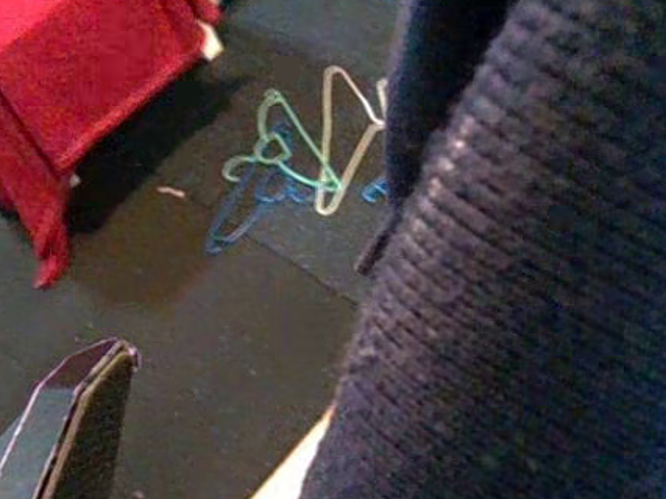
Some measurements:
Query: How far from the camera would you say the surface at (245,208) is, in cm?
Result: 102.8 centimetres
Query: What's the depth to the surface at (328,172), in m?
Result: 1.020 metres
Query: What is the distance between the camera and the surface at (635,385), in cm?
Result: 6.3 centimetres
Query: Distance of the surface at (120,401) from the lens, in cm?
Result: 10.3 centimetres
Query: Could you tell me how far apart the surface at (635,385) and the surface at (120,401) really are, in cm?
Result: 7.8 centimetres
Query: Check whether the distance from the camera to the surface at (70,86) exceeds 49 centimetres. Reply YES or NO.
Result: YES
